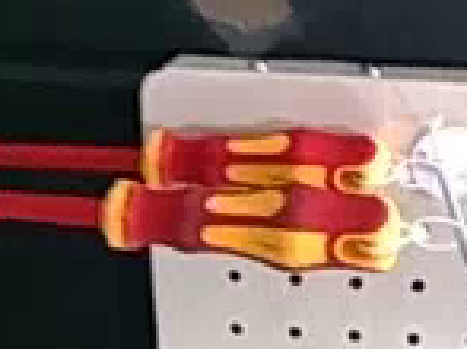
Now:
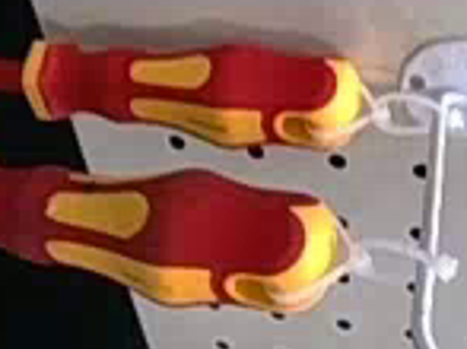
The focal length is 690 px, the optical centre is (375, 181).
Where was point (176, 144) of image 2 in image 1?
hidden
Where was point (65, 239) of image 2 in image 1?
[219, 224]
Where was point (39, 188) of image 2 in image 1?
[201, 193]
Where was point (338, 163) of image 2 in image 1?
hidden
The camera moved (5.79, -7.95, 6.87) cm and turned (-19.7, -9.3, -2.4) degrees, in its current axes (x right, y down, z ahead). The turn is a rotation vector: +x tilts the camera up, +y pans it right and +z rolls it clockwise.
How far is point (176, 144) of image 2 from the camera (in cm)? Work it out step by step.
Same point in image 1: hidden, so can't triangulate
Estimated depth ≈ 24.6 cm
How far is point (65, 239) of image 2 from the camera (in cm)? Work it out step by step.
Same point in image 1: (219, 224)
Lens distortion: small
Corrected for the turn = (219, 224) rotated by (19.7, 9.3, 2.4) degrees = (334, -22)
Disparity in x = 334 − 65 = 269 px
Pixels from centre = 334 − 375 = -41 px
Depth = (focal length × move right − pixels from centre × move ahead) ÷ disparity = (690 × 5.79 − (-41) × 6.87) ÷ 269 = (3995.1 − (-281.67)) ÷ 269 = 4276.77 ÷ 269 = 15.9 cm
